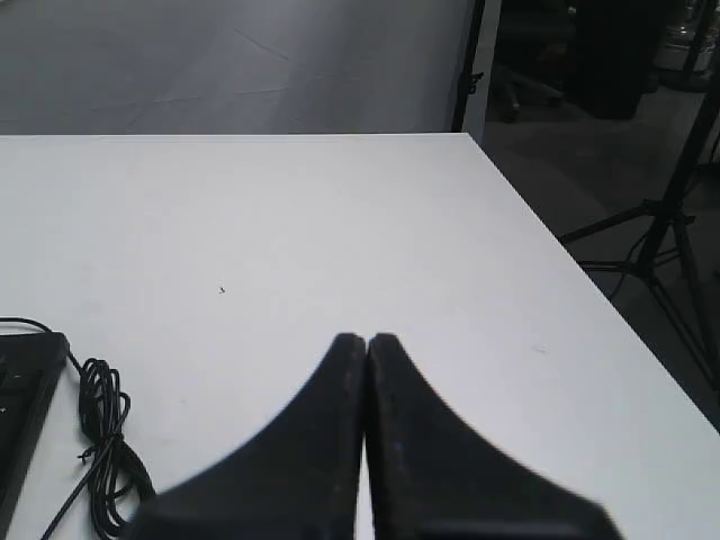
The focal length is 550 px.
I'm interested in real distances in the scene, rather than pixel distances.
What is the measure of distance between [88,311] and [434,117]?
33.83 inches

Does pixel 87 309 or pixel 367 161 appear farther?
pixel 367 161

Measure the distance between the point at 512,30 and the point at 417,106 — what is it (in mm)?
1959

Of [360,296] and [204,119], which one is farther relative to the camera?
[204,119]

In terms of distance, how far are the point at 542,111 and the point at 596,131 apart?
0.309 meters

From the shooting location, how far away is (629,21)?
8.901 ft

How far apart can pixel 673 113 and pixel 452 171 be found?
10.051 feet

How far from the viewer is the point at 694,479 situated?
12.57 inches

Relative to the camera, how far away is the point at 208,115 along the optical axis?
104.9 centimetres

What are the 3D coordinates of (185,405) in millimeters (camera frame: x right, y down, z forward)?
(-105, 96, 338)

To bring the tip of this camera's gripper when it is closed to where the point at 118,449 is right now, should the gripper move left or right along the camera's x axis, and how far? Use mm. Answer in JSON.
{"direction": "left", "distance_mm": 134}

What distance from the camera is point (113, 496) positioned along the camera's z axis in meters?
0.290

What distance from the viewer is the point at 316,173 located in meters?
0.595

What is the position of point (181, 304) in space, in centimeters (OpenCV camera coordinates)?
(-13.1, 4.2, 41.2)

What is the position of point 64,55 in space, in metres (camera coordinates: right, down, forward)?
(-0.505, -0.329, 0.960)

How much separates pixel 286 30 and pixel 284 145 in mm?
445

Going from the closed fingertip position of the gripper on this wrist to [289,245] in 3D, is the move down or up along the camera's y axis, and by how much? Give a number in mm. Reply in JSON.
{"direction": "up", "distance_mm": 35}

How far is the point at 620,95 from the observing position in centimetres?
289.9

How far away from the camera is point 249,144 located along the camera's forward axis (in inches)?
25.37

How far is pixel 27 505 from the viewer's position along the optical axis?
0.941ft

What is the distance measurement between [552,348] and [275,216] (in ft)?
0.884

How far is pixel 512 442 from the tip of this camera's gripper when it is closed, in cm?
24.2

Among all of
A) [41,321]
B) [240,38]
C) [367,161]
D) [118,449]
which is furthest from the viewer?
[240,38]

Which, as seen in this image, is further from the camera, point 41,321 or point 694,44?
point 694,44

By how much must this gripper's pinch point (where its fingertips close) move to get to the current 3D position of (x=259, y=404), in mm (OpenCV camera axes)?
(-63, 63, 223)

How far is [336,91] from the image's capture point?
1.064m

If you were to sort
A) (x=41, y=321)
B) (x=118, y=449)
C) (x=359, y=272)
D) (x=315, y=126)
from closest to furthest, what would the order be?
(x=118, y=449), (x=41, y=321), (x=359, y=272), (x=315, y=126)
